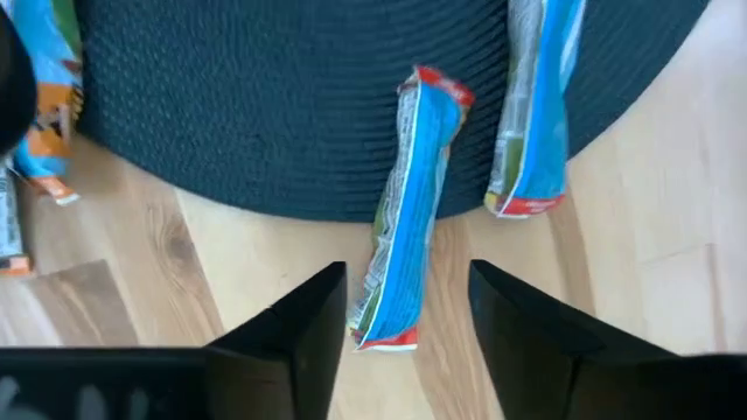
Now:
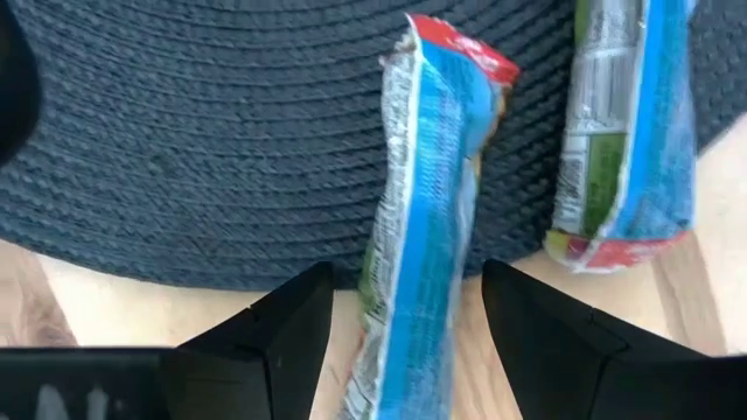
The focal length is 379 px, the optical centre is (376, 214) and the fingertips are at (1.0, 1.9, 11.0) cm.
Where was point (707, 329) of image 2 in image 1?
[576, 250]
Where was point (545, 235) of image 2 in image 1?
[485, 196]
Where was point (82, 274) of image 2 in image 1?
[202, 203]
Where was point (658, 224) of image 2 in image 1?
[545, 191]
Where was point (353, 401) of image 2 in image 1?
[369, 282]
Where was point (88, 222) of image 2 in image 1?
[211, 172]
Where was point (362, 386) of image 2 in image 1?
[375, 274]
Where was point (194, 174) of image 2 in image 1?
[278, 147]
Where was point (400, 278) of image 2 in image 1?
[402, 209]
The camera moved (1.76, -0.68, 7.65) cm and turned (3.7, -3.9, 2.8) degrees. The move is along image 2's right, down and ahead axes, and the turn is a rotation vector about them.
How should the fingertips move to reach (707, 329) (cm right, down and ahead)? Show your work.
Match in image 1: (576, 250)
Lens distortion: small
With the camera's turn undone = (576, 250) rotated by (-3.7, 3.9, -2.8) degrees = (614, 266)
Disparity in x = 614 - 707 = -93 px
Pixels from centre = 614 - 376 = 238 px
Depth = (focal length * move right - pixels from centre * move ahead) / disparity = (379 * 1.76 - 238 * 7.65) / (-93) = (667.04 - 1820.7) / (-93) = -1153.66 / (-93) = 12.4 cm
Right of the camera ≈ 11.0 cm
Down from the camera ≈ 3.8 cm
From the fingertips = (right, down, depth) - fingertips = (11.0, 3.8, 12.4) - (1.0, 1.9, 11.0) = (10.0, 1.9, 1.4) cm
Between the fingers? no
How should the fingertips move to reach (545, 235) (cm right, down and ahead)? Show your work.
Match in image 1: (485, 196)
Lens distortion: small
With the camera's turn undone = (485, 196) rotated by (-3.7, 3.9, -2.8) degrees = (513, 214)
Disparity in x = 513 - 545 = -32 px
Pixels from centre = 513 - 376 = 137 px
Depth = (focal length * move right - pixels from centre * move ahead) / disparity = (379 * 1.76 - 137 * 7.65) / (-32) = (667.04 - 1048.05) / (-32) = -381.01 / (-32) = 11.9 cm
Right of the camera = (x - centre x) * depth / focal length = (545 - 376) * 11.9 / 379 = 5.3 cm
Down from the camera = (y - centre y) * depth / focal length = (235 - 214) * 11.9 / 379 = 0.7 cm
From the fingertips = (right, down, depth) - fingertips = (5.3, 0.7, 11.9) - (1.0, 1.9, 11.0) = (4.3, -1.2, 0.9) cm
Between the fingers? maybe
